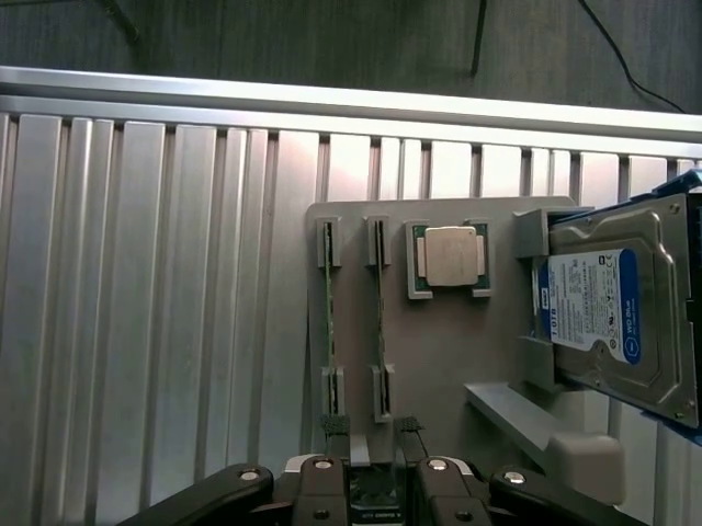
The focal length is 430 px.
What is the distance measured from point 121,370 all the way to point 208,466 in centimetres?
9.6

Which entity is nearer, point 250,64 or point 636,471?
point 636,471

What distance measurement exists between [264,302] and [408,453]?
223 mm

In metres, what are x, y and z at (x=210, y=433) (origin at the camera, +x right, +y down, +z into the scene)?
(-0.104, 0.123, 0.319)

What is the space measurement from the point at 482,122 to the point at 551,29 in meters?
1.188

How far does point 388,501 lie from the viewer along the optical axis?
0.834ft

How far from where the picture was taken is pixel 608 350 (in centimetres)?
23.6

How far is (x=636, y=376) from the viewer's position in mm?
214

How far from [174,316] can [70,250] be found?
93 mm

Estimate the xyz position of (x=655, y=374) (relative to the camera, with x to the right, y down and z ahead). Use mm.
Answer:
(144, 50, 201)

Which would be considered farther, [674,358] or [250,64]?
[250,64]

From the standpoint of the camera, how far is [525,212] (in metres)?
0.332

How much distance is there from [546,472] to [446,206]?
7.58 inches

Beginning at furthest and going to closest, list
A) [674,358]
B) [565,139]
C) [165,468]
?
[565,139] > [165,468] > [674,358]

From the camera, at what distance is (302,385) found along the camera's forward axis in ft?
1.063

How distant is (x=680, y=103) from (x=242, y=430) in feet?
5.067

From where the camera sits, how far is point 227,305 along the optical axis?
32.5cm

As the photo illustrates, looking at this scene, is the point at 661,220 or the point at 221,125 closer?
the point at 661,220

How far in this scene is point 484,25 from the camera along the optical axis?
124.2 cm

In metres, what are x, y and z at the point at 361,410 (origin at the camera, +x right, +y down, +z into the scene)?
(0.008, 0.105, 0.319)

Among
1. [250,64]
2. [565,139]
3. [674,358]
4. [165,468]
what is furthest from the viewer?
[250,64]

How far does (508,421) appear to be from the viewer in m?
0.250

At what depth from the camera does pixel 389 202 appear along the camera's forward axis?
1.077ft
